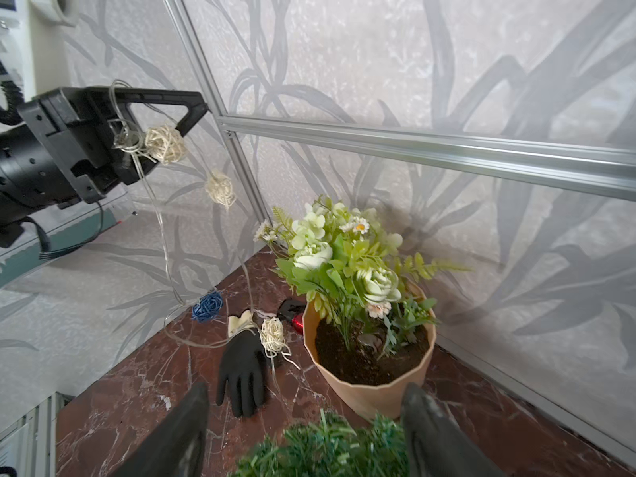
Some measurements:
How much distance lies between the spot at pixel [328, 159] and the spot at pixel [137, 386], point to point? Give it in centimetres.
68.0
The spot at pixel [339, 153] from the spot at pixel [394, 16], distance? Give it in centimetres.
21.7
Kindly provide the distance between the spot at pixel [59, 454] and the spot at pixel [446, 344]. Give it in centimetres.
86.2
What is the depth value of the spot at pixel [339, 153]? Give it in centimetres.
50.7
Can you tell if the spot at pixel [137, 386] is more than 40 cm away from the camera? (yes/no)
Yes
